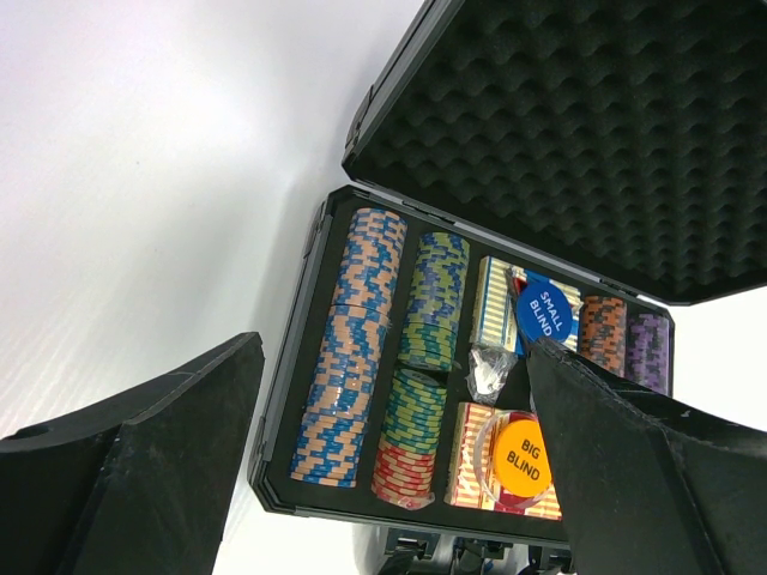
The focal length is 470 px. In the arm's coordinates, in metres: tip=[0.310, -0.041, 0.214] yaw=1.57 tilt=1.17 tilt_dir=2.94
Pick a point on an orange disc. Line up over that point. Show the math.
Orange disc: pixel (521, 453)
Spot straight below the gripper: (288, 375)
Error right in the picture ~ 0.150 m
Error up in the picture ~ -0.047 m
Picture right, in the arm's axes = (cos(yaw), sin(yaw)) = (cos(1.57), sin(1.57)) = (0.001, 1.000)
Picture up, in the arm's axes = (-sin(yaw), cos(yaw)) = (-1.000, 0.001)
Move = error right * picture right + error up * picture up = 0.150 * (0.001, 1.000) + (-0.047) * (-1.000, 0.001) = (0.047, 0.150) m
New position = tip + move = (0.310, -0.041) + (0.047, 0.150) = (0.357, 0.109) m
Length of the move = sqrt(0.047**2 + 0.150**2) = 0.157 m
Lined up already (within 0.02 m)? 0.157 >= 0.02, so no
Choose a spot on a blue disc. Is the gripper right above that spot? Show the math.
Blue disc: pixel (548, 312)
Spot straight below the gripper: (288, 375)
Error right in the picture ~ 0.178 m
Error up in the picture ~ 0.049 m
Picture right, in the arm's axes = (cos(yaw), sin(yaw)) = (cos(1.57), sin(1.57)) = (0.001, 1.000)
Picture up, in the arm's axes = (-sin(yaw), cos(yaw)) = (-1.000, 0.001)
Move = error right * picture right + error up * picture up = 0.178 * (0.001, 1.000) + 0.049 * (-1.000, 0.001) = (-0.049, 0.178) m
New position = tip + move = (0.310, -0.041) + (-0.049, 0.178) = (0.261, 0.137) m
Length of the move = sqrt((-0.049)**2 + 0.178**2) = 0.185 m
Lined up (within 0.02 m)? 0.185 >= 0.02, so no
